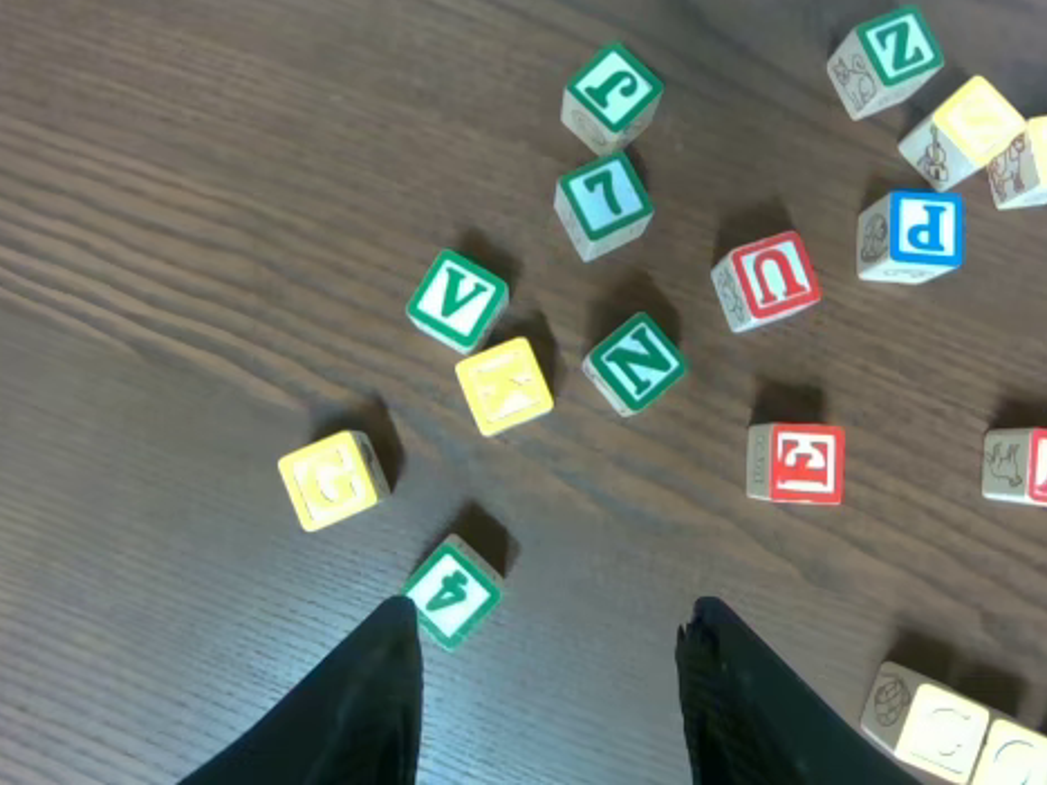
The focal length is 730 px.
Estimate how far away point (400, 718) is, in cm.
8.3
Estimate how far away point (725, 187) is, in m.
0.323
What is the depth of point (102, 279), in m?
0.311
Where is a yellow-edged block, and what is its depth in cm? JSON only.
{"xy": [503, 380], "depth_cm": 28.1}
